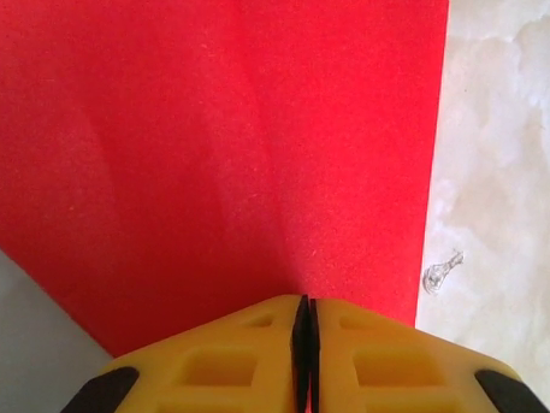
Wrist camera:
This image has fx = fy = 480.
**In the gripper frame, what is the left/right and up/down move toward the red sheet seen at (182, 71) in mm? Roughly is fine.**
21 mm to the left / 49 mm up

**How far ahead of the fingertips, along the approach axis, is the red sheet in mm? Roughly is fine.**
8 mm

